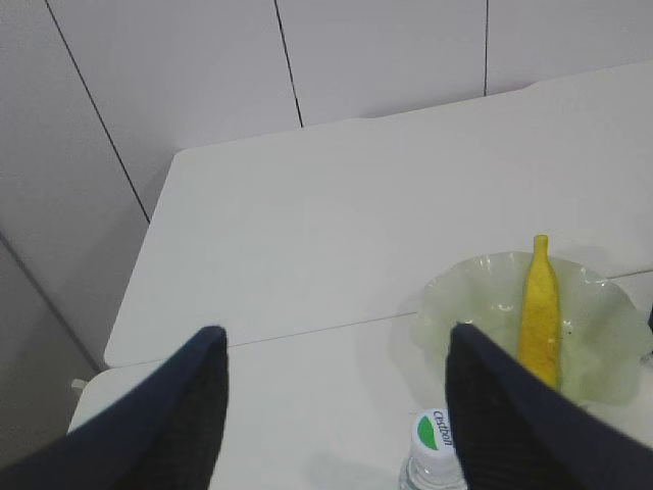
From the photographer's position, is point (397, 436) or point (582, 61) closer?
point (397, 436)

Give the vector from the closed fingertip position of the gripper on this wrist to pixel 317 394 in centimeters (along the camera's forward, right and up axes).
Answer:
(41.2, -1.2, -14.4)

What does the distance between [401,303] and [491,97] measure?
24.85 inches

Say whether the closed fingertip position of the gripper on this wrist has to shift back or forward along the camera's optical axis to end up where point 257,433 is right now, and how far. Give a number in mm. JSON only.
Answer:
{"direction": "forward", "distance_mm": 387}

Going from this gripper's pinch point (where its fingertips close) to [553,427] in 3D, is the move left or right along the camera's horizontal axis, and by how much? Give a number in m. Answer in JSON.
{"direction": "right", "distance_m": 0.032}

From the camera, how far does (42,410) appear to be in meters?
1.257

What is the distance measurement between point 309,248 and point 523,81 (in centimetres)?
66.5

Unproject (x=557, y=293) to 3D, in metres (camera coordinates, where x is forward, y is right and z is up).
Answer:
(0.541, 0.246, -0.069)

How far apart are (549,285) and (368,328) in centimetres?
20.4

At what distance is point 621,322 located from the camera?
48.7cm

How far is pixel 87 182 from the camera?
1.131 meters

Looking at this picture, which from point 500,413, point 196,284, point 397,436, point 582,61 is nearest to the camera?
point 500,413

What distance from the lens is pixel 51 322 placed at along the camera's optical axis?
131.5cm

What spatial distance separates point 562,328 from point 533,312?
4.9cm

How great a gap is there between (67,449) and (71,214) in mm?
1240

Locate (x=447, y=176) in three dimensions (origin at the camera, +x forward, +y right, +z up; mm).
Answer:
(843, 202, 88)

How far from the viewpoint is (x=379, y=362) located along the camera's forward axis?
0.553m

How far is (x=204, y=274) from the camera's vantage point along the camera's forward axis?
29.01 inches

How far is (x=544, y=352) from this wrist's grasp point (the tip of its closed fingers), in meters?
0.424

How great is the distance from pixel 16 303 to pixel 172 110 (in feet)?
2.028

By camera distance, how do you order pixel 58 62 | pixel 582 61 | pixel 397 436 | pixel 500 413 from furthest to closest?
1. pixel 582 61
2. pixel 58 62
3. pixel 397 436
4. pixel 500 413

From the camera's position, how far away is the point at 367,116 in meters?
1.099

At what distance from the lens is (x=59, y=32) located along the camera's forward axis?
94.6cm

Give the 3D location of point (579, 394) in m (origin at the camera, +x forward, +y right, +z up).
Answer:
(0.480, 0.238, -0.157)

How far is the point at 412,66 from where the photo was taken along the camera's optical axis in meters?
1.046

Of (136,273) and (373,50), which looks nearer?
(136,273)

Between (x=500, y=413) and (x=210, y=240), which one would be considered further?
(x=210, y=240)
